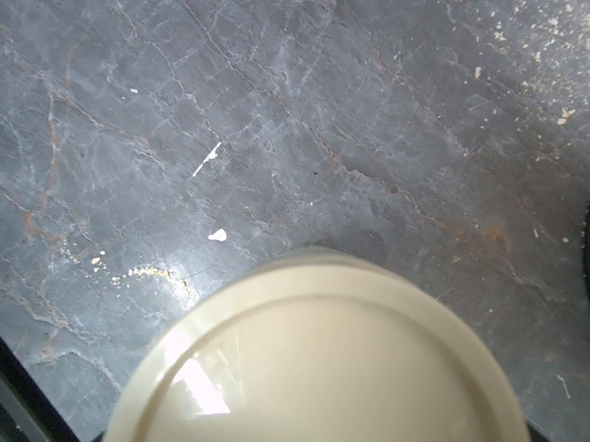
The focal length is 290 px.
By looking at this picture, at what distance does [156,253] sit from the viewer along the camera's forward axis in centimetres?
18.6

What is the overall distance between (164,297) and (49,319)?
0.069m

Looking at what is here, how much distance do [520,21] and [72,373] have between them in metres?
0.346

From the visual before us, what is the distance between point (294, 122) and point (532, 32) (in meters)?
0.163

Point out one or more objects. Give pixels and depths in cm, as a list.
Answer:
- grey table (228, 107): 18.8 cm

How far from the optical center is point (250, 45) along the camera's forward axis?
18.9 centimetres

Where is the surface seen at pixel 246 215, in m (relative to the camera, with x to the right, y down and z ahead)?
(-0.029, -0.003, 0.183)

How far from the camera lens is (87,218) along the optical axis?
18.9cm

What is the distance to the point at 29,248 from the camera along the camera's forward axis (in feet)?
0.626

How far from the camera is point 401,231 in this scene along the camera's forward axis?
17.6cm

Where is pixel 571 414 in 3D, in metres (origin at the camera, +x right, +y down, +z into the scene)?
(0.175, 0.114, 0.164)

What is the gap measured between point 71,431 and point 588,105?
374 millimetres

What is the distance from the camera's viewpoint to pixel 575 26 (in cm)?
17.6

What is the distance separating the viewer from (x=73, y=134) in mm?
193

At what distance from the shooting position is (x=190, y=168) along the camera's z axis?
187 mm
